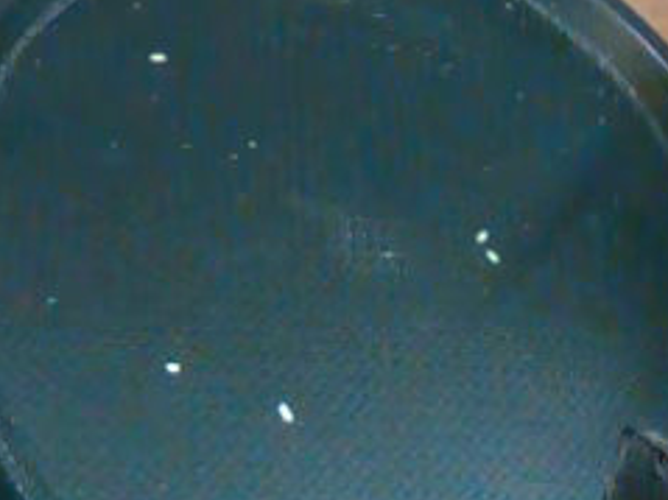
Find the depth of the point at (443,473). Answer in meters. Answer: approx. 0.357 meters
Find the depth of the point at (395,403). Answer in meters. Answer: approx. 0.360 meters
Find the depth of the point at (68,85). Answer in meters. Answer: approx. 0.355 meters
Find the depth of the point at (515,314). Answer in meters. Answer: approx. 0.392 meters
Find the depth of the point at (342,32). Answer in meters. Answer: approx. 0.412 meters
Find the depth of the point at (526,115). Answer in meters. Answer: approx. 0.432 meters
